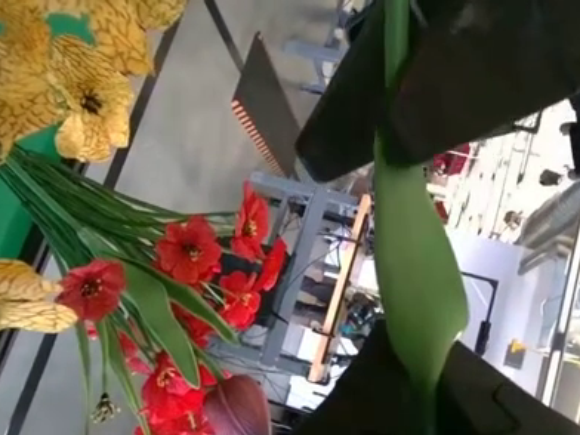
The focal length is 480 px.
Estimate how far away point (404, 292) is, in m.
0.10
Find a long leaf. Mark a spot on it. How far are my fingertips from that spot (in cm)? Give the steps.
Where the fingertips would meet: pixel (396, 345), depth: about 10.9 cm
Long leaf: pixel (145, 293), depth: about 25.5 cm
Forward = object depth - fingertip depth = 25.5 - 10.9 = 14.6 cm
Right of the fingertips: about -11.9 cm
Down from the fingertips: about -0.3 cm
Total distance = sqrt(forward^2 + right^2 + down^2) = sqrt(14.6^2 + (-11.9)^2 + (-0.3)^2) = 18.8 cm
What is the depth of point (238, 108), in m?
2.98
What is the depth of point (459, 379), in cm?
7.4
